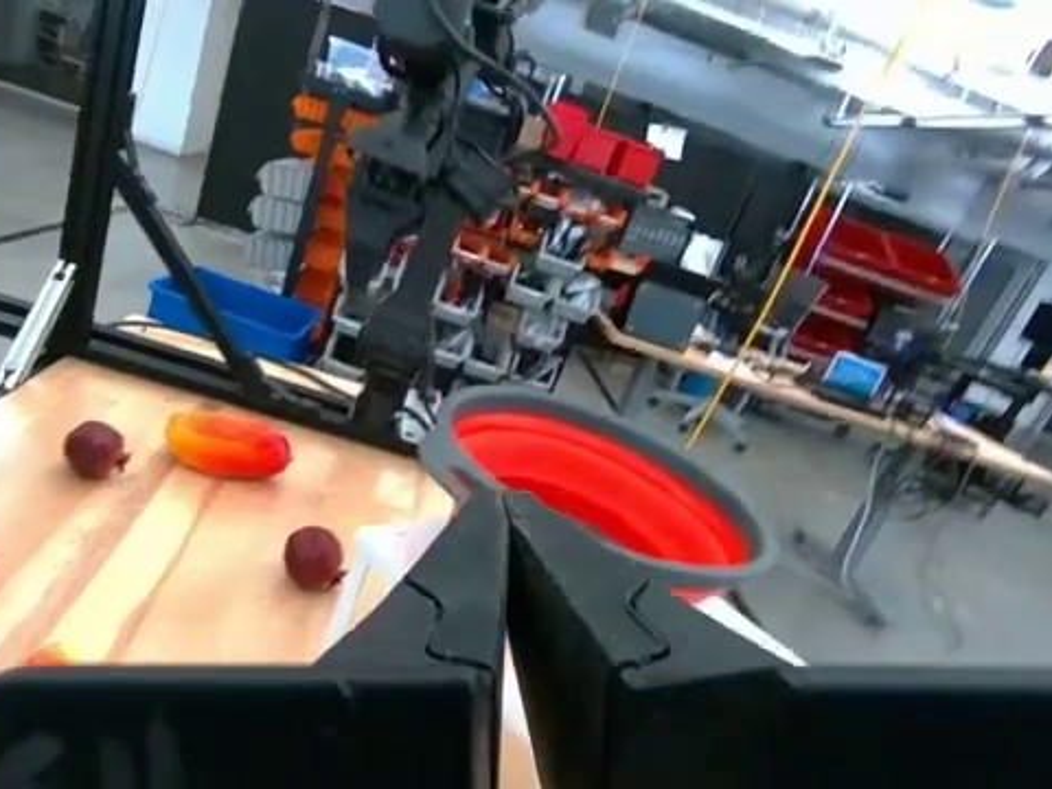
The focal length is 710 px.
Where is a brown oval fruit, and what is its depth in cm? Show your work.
Position in the image: (97, 452)
Endpoints: (82, 423), (109, 476)
Apparent size = sqrt((109 - 82)^2 + (476 - 423)^2) = 59 px
Real size ≈ 5.0 cm
Distance = focal length * real size / apparent size = 710 * 5.0 / 59 = 60.2 cm
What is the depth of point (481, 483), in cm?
33.2
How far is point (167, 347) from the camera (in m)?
0.870
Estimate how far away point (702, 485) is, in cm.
46.0
